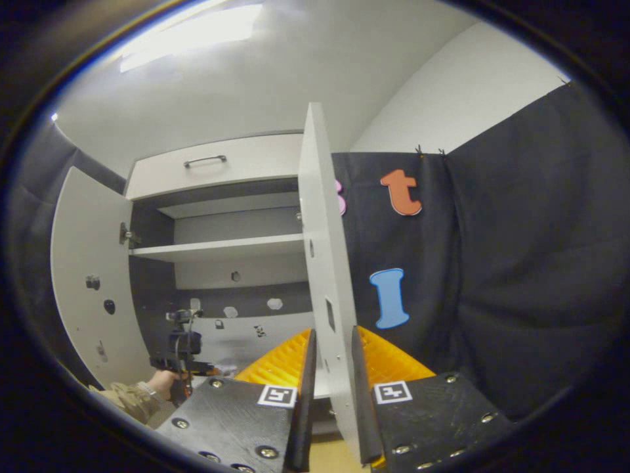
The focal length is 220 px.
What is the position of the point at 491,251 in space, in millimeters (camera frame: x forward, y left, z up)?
(582, -653, -58)

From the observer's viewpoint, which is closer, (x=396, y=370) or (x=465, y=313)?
(x=396, y=370)

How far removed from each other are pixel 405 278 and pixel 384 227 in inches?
10.07

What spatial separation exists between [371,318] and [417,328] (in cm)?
19.3

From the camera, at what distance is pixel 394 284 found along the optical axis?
76.0 cm

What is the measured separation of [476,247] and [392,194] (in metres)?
0.458

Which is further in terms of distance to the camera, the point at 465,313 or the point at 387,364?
the point at 465,313

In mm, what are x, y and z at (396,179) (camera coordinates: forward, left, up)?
(925, -387, 311)

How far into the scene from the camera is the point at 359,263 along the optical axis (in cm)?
81.9

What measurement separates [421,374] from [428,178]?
1.041 metres

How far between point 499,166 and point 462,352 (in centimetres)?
90.4

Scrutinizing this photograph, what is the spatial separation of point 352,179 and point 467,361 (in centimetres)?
112.5

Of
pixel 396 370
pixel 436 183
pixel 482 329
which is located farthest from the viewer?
pixel 436 183

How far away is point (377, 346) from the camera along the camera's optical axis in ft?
0.350

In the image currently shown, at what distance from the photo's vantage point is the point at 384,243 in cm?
82.7

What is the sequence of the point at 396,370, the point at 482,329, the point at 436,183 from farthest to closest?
the point at 436,183 > the point at 482,329 > the point at 396,370

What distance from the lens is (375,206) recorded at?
895 mm

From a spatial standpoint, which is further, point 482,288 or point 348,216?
point 348,216

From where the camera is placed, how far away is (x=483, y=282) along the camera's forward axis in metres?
0.598

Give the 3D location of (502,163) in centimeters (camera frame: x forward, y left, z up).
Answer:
(52.5, -71.1, 33.1)

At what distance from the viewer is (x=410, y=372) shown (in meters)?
0.075

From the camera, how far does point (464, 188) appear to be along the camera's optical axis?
74.0 cm

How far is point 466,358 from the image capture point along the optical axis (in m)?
0.599
